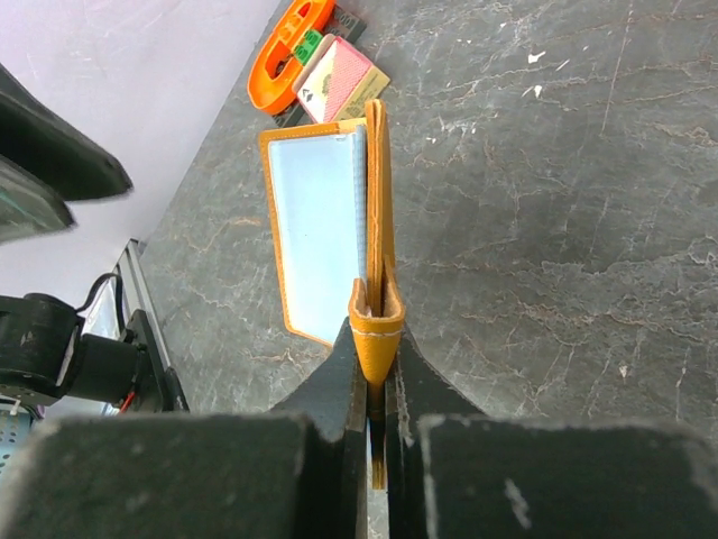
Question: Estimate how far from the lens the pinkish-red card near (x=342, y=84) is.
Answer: About 38.7 cm.

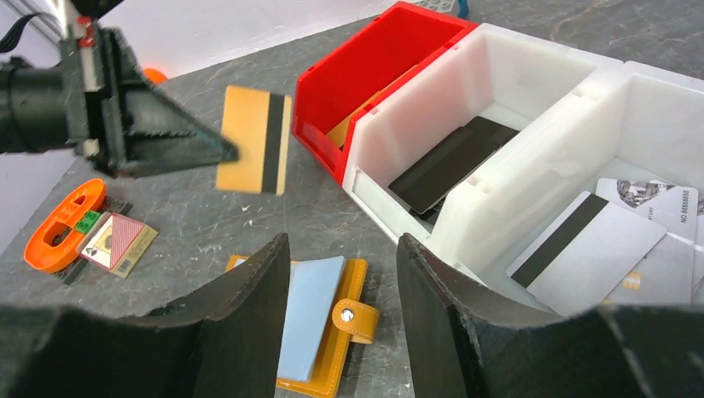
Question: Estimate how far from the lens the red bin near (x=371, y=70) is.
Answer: About 41.4 cm.

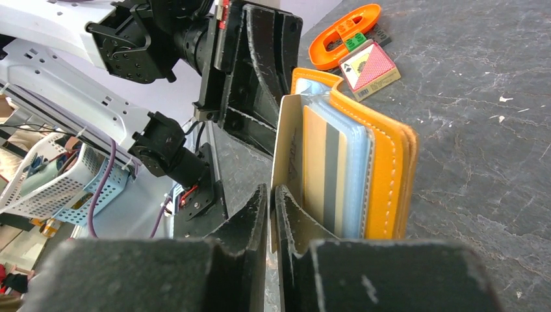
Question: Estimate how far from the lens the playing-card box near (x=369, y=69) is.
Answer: About 40.5 cm.

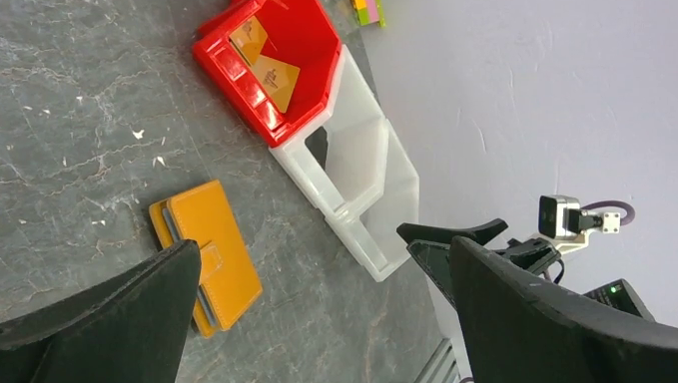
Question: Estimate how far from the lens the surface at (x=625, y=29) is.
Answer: About 71.8 cm.

